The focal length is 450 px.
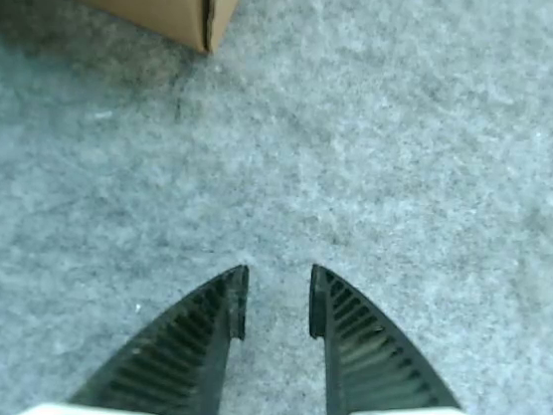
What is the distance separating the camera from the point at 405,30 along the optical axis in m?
0.15

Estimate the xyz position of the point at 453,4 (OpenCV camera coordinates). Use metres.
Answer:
(0.060, -0.068, 0.149)

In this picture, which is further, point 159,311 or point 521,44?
point 521,44

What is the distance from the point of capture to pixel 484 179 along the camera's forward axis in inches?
5.70

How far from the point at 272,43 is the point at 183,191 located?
0.05 meters

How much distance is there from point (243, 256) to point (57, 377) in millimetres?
60

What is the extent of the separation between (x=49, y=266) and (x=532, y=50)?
168 millimetres

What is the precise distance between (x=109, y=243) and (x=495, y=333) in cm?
12.1

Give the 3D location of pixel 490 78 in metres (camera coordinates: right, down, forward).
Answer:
(0.072, -0.043, 0.148)

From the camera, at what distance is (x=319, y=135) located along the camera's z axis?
0.457 ft

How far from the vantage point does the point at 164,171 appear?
0.437ft

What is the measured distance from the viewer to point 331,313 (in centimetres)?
10.5

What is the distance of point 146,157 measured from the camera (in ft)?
0.44

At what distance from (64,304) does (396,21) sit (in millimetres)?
133

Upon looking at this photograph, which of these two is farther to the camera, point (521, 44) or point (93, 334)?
point (521, 44)

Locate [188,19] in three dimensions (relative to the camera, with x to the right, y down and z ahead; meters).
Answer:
(-0.022, -0.047, 0.112)

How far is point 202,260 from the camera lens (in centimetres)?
13.2

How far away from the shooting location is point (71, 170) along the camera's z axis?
13.0 cm

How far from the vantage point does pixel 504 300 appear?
0.14 metres
